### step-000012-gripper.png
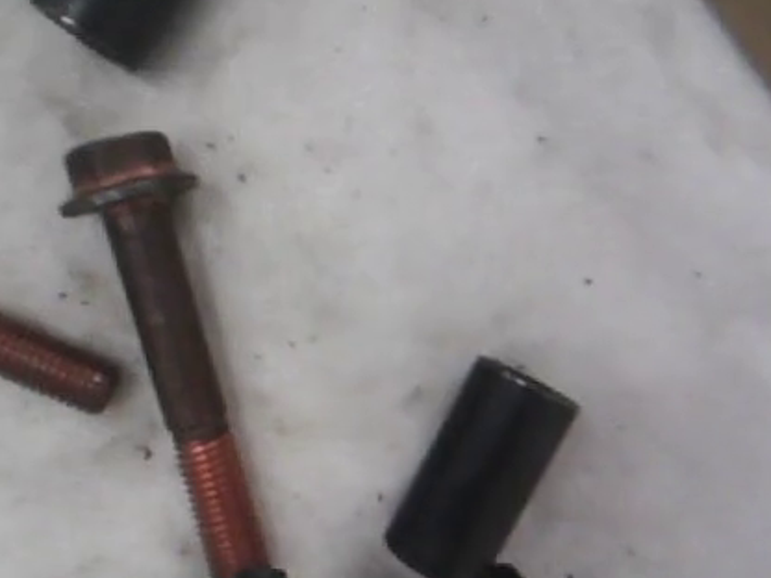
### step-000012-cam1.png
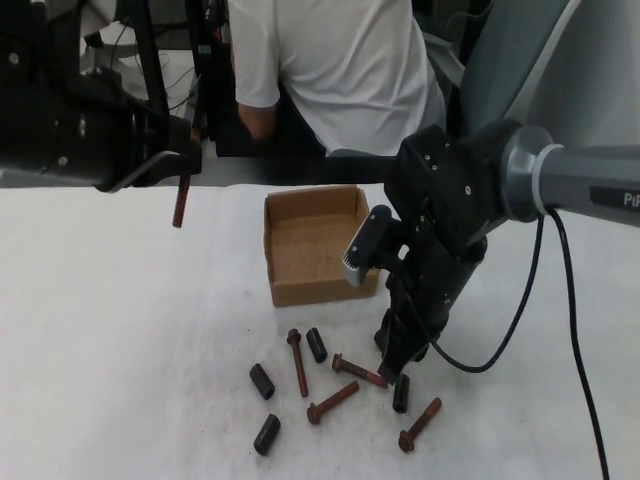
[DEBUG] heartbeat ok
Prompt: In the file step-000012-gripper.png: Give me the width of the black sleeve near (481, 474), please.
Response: About 17 millimetres.

